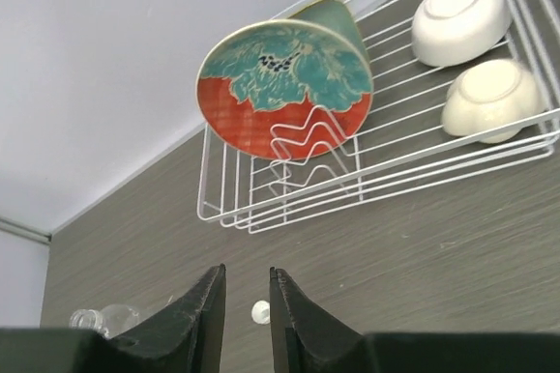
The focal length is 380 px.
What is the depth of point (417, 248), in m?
0.43
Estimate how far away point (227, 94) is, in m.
0.48
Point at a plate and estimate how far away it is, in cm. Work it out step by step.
Pixel: (284, 87)
Opposite edges: (205, 119), (366, 60)
Span in the image = sqrt((366 - 205)^2 + (119 - 60)^2) = 171 px
Real span: about 21.2 cm
Depth = focal length * real span / span in the image = 380 * 21.2 / 171 = 47.1 cm
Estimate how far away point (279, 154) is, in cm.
54.8
